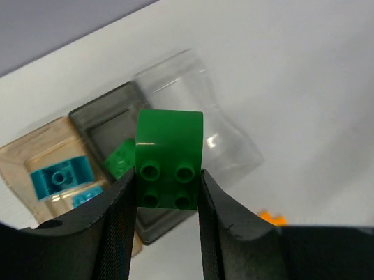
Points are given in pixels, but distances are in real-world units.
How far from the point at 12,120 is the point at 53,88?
0.06m

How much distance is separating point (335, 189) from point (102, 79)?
0.36 metres

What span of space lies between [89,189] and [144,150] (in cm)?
19.2

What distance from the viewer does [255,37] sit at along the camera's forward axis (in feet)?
1.39

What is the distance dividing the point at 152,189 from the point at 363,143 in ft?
1.35

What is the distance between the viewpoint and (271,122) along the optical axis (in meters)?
0.40

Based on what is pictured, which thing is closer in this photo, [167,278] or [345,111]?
[167,278]

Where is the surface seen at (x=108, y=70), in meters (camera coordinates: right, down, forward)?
(-0.107, -0.095, 0.367)

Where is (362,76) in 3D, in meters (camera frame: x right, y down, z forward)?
(0.286, -0.103, 0.450)

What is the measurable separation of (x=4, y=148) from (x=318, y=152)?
401mm

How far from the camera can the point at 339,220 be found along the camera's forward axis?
0.39 metres

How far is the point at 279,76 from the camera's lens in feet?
1.37

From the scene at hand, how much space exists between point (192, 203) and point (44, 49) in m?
0.32

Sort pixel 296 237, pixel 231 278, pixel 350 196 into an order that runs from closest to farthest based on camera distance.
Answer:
pixel 296 237 → pixel 231 278 → pixel 350 196

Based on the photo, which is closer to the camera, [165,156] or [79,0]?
[165,156]

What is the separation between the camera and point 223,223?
7.5cm

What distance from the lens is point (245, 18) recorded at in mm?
428

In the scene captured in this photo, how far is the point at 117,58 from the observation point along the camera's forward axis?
1.222 feet

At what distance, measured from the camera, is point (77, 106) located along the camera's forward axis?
34.9cm

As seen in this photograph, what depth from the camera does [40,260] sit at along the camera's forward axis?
0.160ft

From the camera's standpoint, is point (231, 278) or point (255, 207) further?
point (255, 207)

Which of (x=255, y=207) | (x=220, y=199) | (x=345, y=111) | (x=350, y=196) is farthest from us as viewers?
(x=345, y=111)

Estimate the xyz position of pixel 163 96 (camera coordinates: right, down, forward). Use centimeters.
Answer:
(-3.2, -6.0, 37.5)
